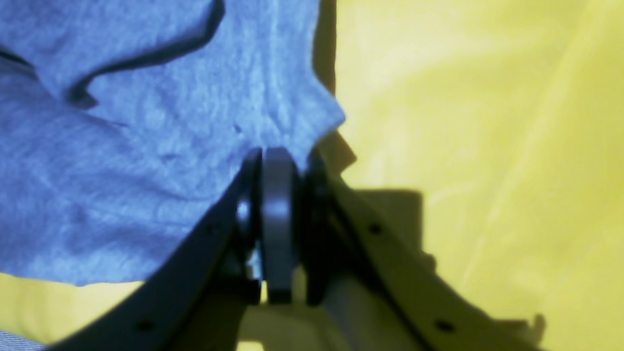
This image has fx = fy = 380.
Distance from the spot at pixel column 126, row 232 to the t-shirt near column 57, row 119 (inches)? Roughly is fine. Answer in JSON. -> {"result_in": 2}
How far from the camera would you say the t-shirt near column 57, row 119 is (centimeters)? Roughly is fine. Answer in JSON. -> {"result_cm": 15}
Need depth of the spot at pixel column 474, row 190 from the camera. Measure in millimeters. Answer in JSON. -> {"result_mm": 178}
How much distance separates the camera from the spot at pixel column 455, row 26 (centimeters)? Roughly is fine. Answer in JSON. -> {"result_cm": 17}
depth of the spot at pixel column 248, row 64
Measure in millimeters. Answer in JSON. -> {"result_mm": 145}
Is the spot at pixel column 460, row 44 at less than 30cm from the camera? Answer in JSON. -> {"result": true}
